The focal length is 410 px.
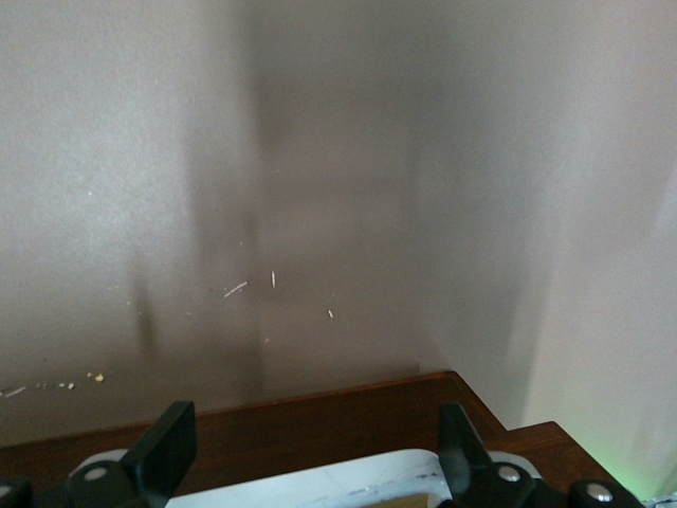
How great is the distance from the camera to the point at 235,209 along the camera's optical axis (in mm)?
241

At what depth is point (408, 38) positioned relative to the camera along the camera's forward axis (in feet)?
0.769

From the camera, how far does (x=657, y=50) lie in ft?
0.913

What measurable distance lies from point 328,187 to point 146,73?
0.114 m

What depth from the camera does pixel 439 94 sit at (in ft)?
0.821

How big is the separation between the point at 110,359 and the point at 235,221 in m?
0.116

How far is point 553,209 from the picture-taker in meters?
0.300

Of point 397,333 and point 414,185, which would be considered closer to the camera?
point 414,185

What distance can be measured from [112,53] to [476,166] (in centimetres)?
21.9

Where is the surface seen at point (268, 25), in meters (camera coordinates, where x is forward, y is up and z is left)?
(0.214, 0.122, 0.039)

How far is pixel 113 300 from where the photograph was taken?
9.44 inches

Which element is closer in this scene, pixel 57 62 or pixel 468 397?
pixel 57 62

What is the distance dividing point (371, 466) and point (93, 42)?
24.3cm

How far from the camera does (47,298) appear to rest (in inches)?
9.05

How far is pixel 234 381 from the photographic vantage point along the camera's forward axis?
0.279 m

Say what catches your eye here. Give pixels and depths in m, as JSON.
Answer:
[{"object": "handle", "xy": [317, 484], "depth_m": 0.181}]

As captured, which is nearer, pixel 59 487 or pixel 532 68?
pixel 59 487

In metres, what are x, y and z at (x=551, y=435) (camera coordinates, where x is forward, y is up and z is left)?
(0.244, -0.106, -0.126)
